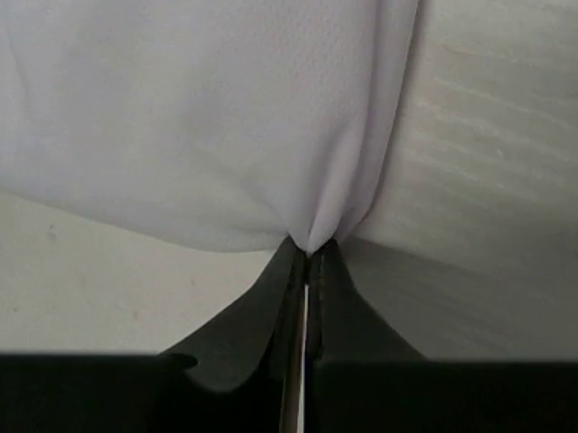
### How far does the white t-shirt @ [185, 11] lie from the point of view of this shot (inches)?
Its depth is about 6 in.

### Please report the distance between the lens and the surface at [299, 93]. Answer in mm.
Depth: 132 mm.

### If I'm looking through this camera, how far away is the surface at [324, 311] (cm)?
Its depth is about 10 cm.

